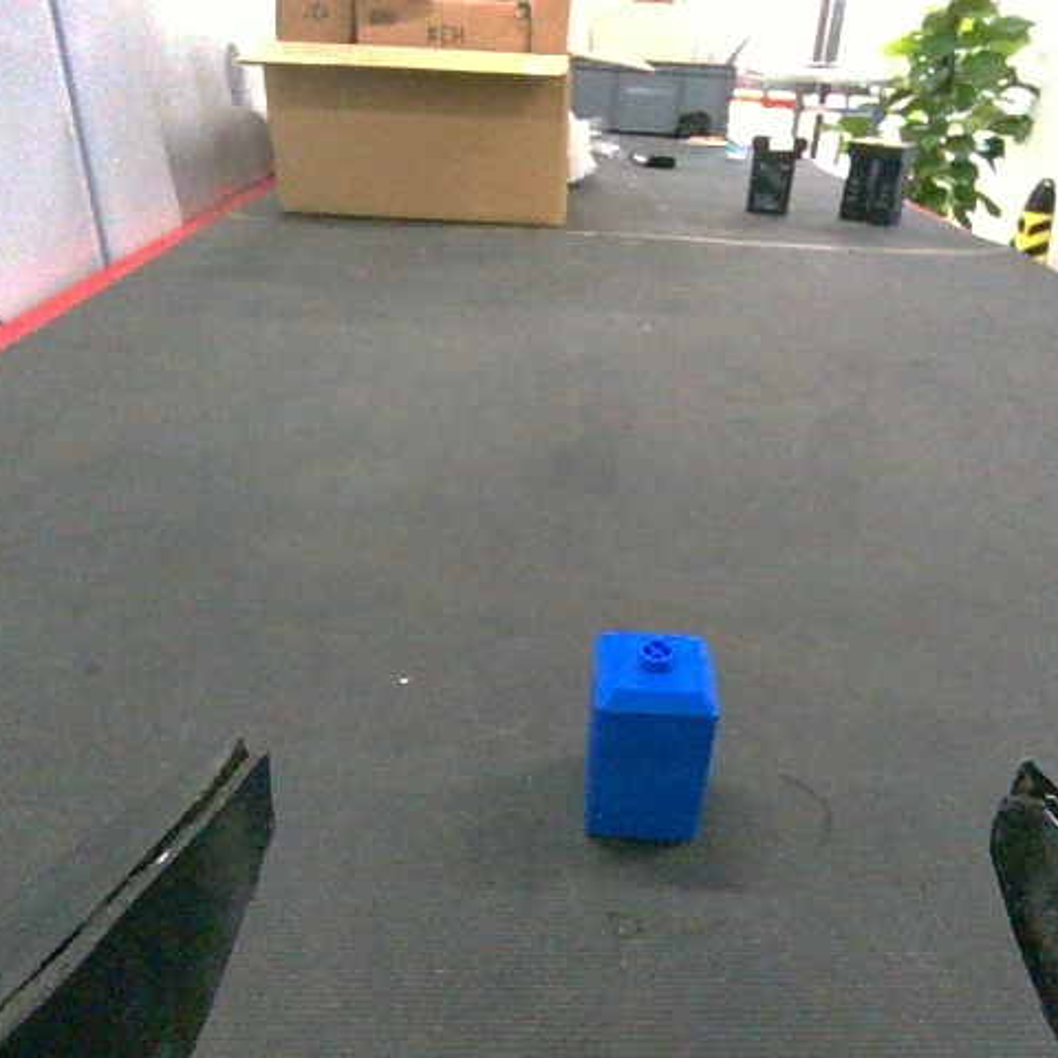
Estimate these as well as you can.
**3.7 in: is the blue block at (653, 717) wider than that?**
no

**length the blue block at (653, 717) please
Roughly is fine.**
3 in

**please estimate depth for the blue block at (653, 717)
Roughly is fine.**
12 in

